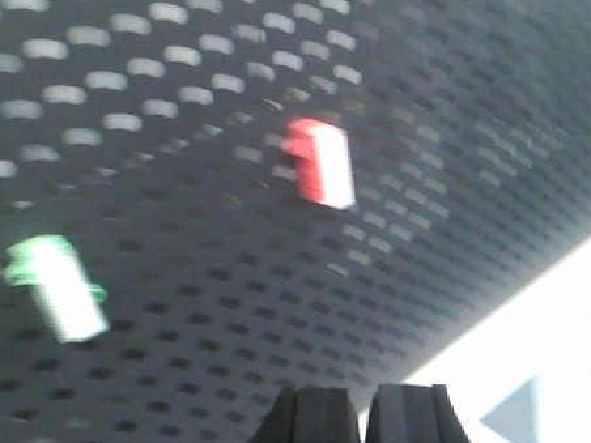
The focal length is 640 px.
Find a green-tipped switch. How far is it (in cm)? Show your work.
Pixel: (46, 264)
Endpoints: (21, 242), (101, 332)
Size in pixels = √((101 − 21)² + (332 − 242)²) = 120 px
Physical size ≈ 4.9 cm
Distance = focal length × physical size ÷ size in pixels = 640 × 4.9 ÷ 120 = 26.1 cm
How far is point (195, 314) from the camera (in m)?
0.30
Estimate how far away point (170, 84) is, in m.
0.26
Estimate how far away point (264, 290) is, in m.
0.32
